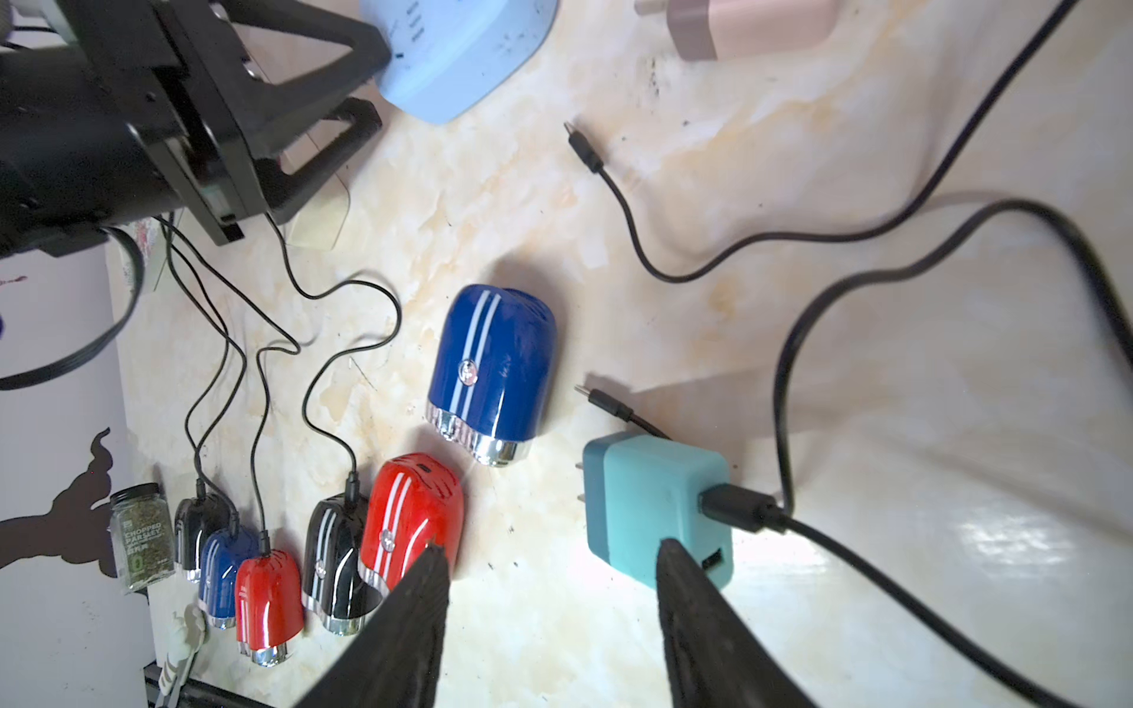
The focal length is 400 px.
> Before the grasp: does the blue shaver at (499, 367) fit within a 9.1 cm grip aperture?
Yes.
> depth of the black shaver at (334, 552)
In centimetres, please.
Approximately 23.5 cm.
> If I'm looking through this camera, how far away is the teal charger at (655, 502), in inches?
Approximately 5.1 in.
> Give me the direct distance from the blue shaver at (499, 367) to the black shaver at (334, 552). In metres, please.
Approximately 0.167 m.
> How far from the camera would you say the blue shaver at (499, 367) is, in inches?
Approximately 6.4 in.
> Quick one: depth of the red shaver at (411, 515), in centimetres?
Approximately 19.7 cm.
